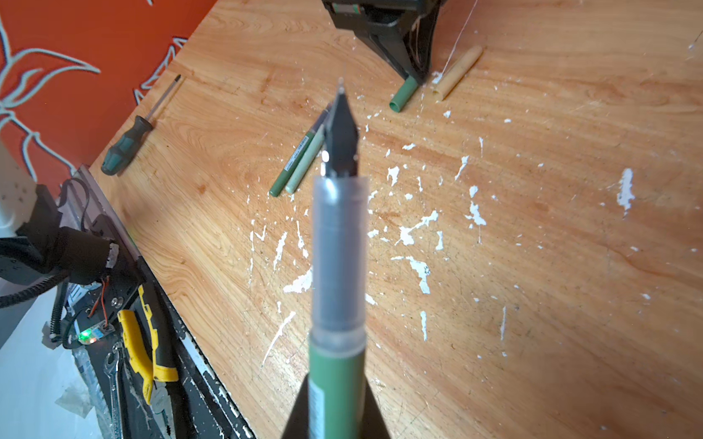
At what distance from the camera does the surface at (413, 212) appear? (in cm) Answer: 24.8
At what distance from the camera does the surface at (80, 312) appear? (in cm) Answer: 36.0
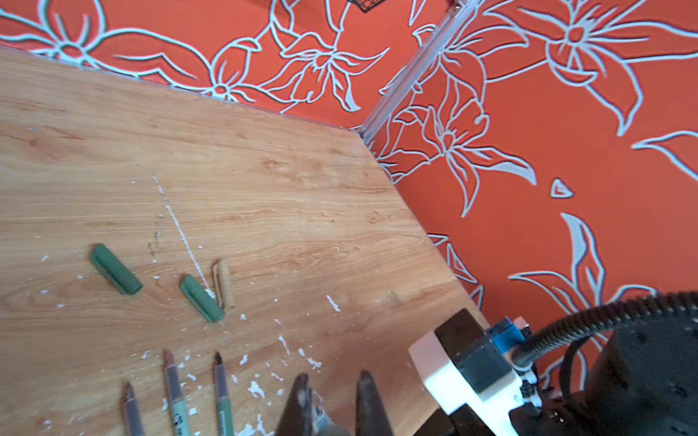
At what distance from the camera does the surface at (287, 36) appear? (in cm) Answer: 58.9
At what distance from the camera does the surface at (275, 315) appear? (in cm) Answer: 38.8
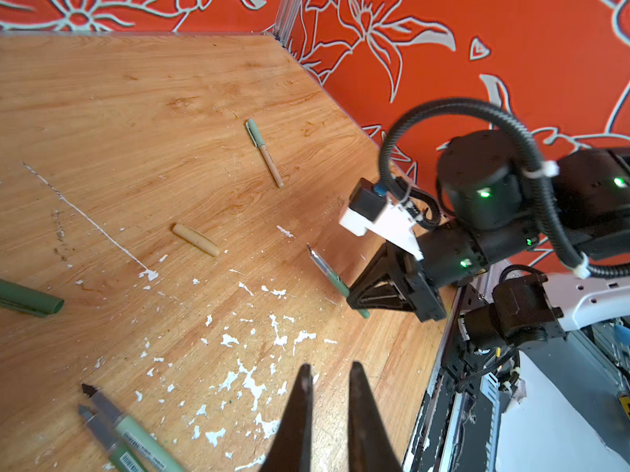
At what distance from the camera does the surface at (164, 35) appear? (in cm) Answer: 49.0
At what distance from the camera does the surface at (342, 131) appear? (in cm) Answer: 61.6
